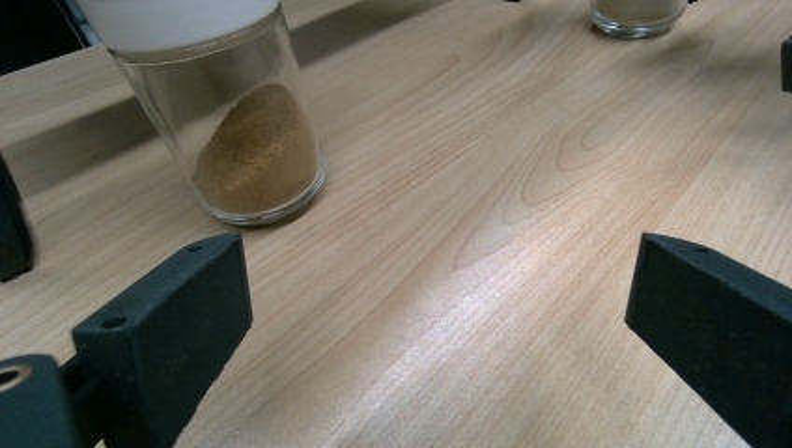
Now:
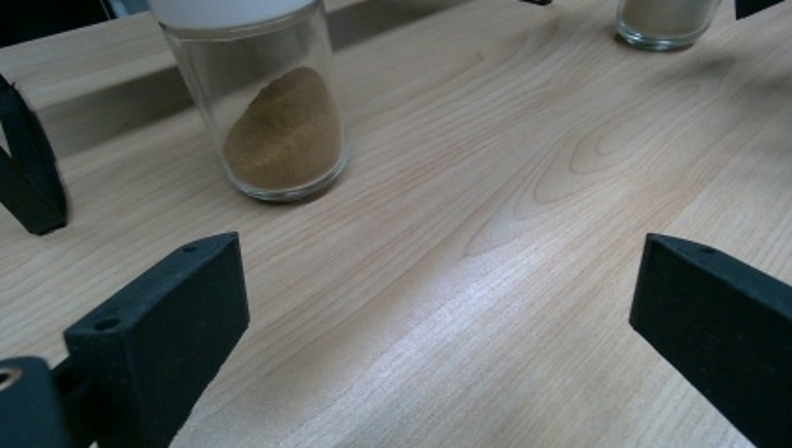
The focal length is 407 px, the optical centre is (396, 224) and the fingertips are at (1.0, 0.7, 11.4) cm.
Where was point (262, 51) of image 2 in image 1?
[223, 70]
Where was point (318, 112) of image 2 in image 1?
[289, 129]
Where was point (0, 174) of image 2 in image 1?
out of view
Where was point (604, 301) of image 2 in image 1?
[605, 305]
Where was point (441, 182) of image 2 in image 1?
[425, 190]
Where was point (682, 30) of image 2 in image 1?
[658, 16]
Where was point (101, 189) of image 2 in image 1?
[69, 227]
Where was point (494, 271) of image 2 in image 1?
[486, 281]
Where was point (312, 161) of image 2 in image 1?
[287, 180]
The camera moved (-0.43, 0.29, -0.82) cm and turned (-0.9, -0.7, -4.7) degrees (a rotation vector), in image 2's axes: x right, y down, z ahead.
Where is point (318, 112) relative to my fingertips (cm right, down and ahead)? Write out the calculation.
In image 1: (289, 129)
Lens distortion: small
Without the rotation = (289, 129) rotated by (0.9, 0.7, 4.7) degrees = (302, 114)
Disparity in x = 302 - 318 = -16 px
Pixels from centre = 302 - 396 = -94 px
Depth = (focal length × move right - pixels from centre × move ahead) / disparity = (407 × (-0.43) - (-94) × (-0.82)) / (-16) = (-175.01 - 77.08) / (-16) = -252.09 / (-16) = 15.8 cm
Right of the camera = (x - centre x) × depth / focal length = (318 - 396) × 15.8 / 407 = -3.0 cm
Down from the camera = (y - centre y) × depth / focal length = (112 - 224) × 15.8 / 407 = -4.3 cm
Offset = (right, down, depth) - fingertips = (-3.0, -4.3, 15.8) - (1.0, 0.7, 11.4) = (-4.0, -5.0, 4.4) cm
Is that point where the fingertips would close? no
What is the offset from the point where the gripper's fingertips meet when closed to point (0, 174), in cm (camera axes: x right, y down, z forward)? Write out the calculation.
In image 1: out of view, so can't triangulate
Depth ≈ 15.4 cm
Right of the camera = (x - centre x) × depth / focal length = (0 - 396) × 15.4 / 407 = -15.0 cm
Down from the camera = (y - centre y) × depth / focal length = (174 - 224) × 15.4 / 407 = -1.9 cm
Offset = (right, down, depth) - fingertips = (-15.0, -1.9, 15.4) - (1.0, 0.7, 11.4) = (-16.0, -2.6, 4.0) cm
Is that point where the fingertips would close? no
